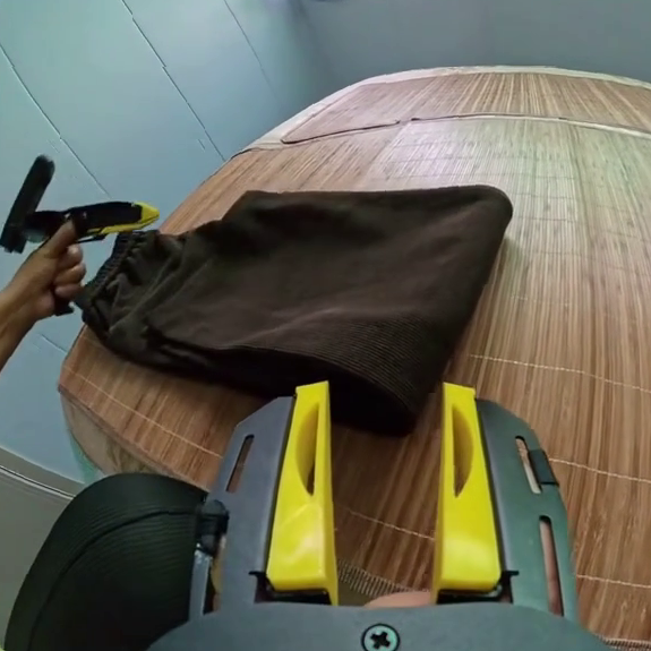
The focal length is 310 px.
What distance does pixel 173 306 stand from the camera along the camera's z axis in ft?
1.630

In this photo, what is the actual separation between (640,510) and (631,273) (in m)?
0.259

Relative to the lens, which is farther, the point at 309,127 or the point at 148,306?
the point at 309,127

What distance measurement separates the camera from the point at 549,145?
469mm

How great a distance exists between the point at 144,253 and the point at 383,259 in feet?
1.866

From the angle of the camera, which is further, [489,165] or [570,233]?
[489,165]

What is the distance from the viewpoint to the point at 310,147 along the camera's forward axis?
85.2 centimetres

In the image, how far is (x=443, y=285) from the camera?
0.279 m

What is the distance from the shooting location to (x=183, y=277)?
0.551 meters

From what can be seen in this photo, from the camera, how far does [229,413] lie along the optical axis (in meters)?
0.341

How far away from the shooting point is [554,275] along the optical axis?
0.283 m

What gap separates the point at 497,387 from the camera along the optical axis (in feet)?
0.765

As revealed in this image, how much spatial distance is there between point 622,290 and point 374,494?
32.7 cm

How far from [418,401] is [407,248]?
0.608 feet

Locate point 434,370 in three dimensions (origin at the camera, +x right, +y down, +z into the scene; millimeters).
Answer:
(87, 34, 240)

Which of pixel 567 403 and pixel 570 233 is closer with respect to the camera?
pixel 567 403

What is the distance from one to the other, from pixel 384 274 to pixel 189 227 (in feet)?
2.110

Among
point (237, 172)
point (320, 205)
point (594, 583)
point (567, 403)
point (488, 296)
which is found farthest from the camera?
point (237, 172)

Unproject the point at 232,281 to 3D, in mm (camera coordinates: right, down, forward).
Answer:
(-139, -69, 476)

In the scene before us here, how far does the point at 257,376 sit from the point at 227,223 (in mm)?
339

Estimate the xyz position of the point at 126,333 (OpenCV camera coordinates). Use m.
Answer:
(-0.359, -0.003, 0.522)

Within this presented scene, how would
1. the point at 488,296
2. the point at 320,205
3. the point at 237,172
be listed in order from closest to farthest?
the point at 488,296, the point at 320,205, the point at 237,172

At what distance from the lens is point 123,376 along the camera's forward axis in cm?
50.6
